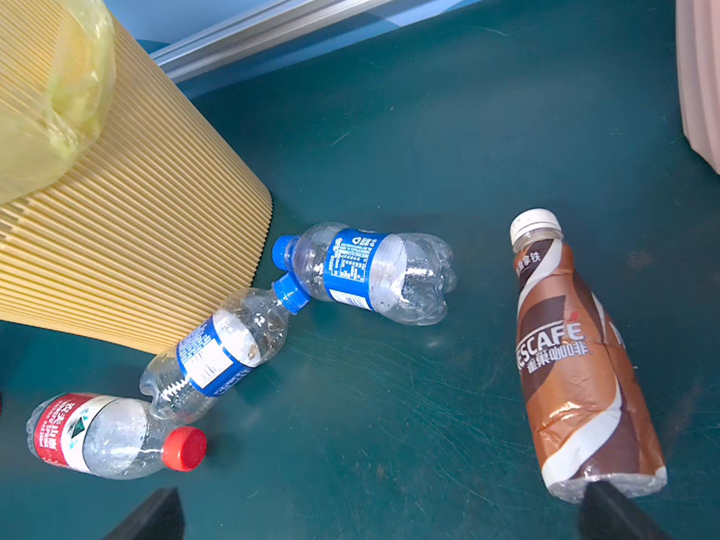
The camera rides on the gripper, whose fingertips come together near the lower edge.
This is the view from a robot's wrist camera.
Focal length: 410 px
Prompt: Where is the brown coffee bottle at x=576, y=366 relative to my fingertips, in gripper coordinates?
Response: You'd move 0.110 meters to the right, 0.048 meters down and 0.106 meters forward.

